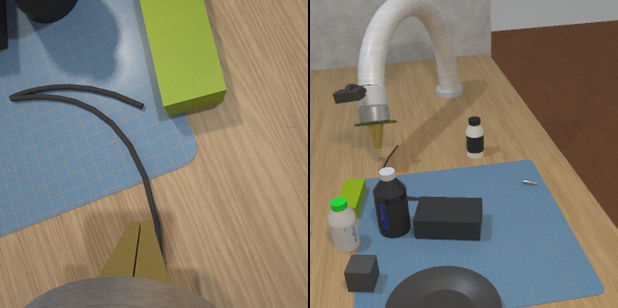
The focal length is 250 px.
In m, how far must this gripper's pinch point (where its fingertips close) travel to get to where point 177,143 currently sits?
0.09

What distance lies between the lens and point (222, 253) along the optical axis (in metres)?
0.19

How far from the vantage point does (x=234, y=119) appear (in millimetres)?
195

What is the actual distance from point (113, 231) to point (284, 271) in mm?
134

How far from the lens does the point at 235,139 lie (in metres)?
0.19

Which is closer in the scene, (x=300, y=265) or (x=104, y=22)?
(x=300, y=265)

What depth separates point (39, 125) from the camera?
226 mm

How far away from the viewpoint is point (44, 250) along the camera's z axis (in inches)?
8.49

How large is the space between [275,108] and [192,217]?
0.349 feet

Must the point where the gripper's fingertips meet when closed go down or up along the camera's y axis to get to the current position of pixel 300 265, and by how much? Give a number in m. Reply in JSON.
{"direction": "down", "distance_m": 0.039}

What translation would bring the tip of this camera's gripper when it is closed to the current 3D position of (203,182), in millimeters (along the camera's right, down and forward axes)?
(47, -18, 60)

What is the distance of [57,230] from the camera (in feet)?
0.71

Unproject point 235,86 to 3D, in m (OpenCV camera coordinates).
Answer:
(0.065, -0.055, 0.197)

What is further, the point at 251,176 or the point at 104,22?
the point at 104,22

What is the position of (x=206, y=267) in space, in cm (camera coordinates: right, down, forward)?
(4.1, 8.8, 19.0)

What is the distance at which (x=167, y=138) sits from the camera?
0.665 feet

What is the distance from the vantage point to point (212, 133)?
19.7cm

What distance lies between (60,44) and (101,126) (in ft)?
0.29

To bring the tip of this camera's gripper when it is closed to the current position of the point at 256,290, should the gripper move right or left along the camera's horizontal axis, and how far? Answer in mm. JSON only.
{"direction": "right", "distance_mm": 83}

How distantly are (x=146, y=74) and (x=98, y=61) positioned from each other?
4.7 cm

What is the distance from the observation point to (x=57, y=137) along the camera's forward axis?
22.1 centimetres

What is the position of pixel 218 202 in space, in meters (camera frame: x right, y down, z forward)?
(0.051, 0.038, 0.192)

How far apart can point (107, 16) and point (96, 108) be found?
86 mm
